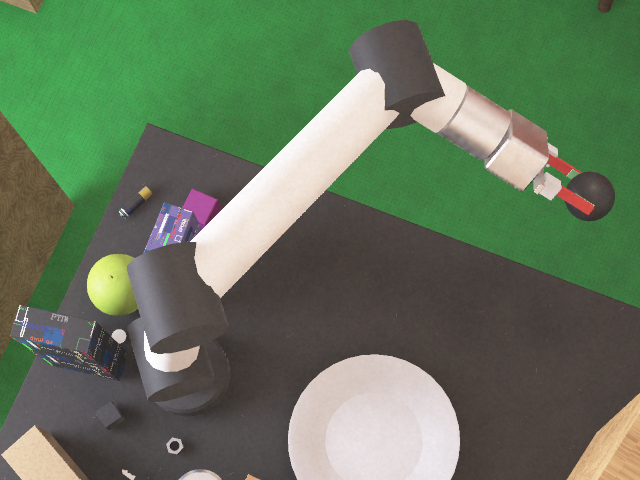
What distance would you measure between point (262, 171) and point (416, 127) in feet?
4.07

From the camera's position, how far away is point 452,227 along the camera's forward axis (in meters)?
2.49

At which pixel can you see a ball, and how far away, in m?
(592, 193), 1.432 m

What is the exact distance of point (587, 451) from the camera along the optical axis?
5.044ft

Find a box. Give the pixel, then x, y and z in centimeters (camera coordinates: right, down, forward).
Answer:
(69,342), at (-29.0, 11.9, 148.0)

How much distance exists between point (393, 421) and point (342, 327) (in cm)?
13.9

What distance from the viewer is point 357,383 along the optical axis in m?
1.62

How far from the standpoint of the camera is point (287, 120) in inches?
101.22

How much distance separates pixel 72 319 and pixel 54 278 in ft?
3.43

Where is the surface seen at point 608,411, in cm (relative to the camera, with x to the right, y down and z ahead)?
(36.2, 21.5, 160.5)

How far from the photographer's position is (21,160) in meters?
2.22

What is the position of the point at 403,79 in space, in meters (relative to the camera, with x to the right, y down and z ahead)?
(0.089, -0.171, 1.363)

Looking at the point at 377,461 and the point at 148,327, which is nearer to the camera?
the point at 148,327

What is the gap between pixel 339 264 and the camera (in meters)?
1.68

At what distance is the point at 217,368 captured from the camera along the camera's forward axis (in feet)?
5.29

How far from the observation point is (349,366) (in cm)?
162.1

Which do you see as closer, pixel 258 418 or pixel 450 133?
pixel 450 133

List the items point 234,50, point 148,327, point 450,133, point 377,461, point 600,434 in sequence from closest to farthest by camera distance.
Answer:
point 148,327
point 450,133
point 600,434
point 377,461
point 234,50

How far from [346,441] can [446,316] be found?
0.21 meters
